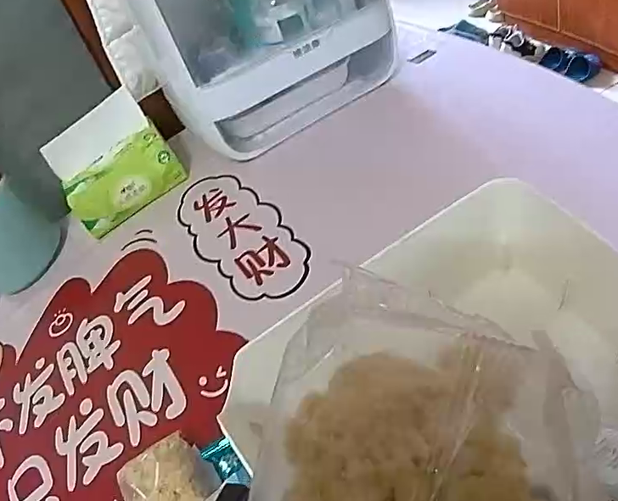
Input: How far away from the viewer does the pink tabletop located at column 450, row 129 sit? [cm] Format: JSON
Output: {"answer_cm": 52.7}
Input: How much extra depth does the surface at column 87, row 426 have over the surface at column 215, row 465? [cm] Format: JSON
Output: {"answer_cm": 7.8}
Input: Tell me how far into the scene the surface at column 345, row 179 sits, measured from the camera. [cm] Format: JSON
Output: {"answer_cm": 51.8}
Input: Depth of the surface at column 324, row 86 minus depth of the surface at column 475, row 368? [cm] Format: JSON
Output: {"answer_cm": 49.3}
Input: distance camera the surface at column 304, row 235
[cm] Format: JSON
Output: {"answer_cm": 47.9}
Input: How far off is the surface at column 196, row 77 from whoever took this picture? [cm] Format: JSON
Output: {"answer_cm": 48.9}
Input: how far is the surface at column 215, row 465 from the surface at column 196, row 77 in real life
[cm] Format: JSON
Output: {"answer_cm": 35.6}
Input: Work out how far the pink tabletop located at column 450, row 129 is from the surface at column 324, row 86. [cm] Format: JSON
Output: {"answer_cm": 15.3}
